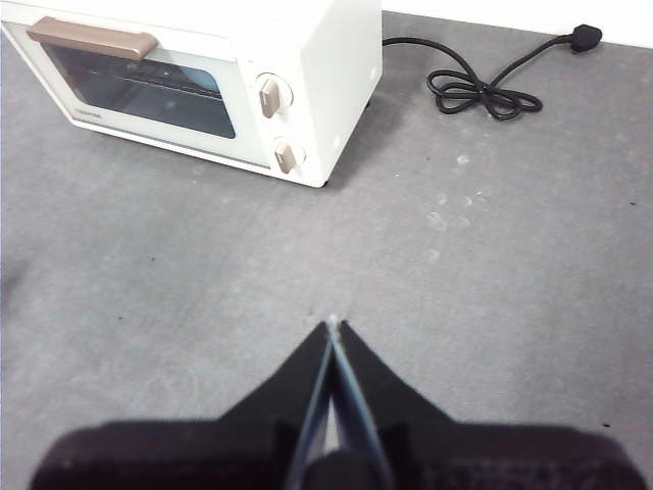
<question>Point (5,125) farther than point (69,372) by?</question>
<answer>That's about 21.5 cm.</answer>
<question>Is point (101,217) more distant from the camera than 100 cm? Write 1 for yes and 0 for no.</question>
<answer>0</answer>
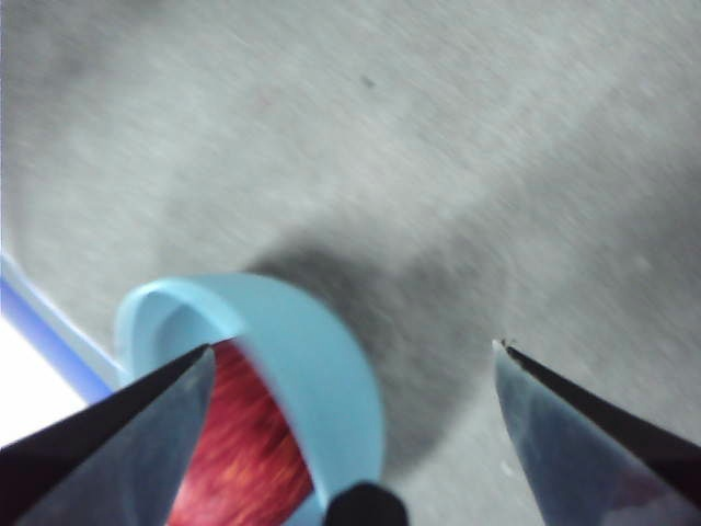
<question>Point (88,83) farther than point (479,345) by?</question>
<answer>That's about 3.4 cm.</answer>
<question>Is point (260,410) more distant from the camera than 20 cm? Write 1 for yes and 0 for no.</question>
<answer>0</answer>
